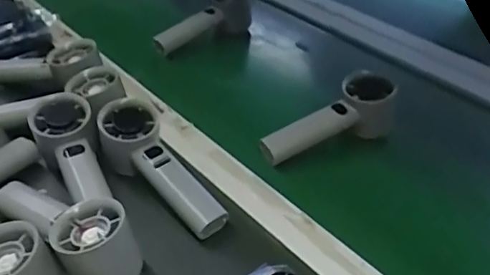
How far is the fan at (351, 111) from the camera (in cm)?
54.7
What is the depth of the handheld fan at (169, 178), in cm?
47.5
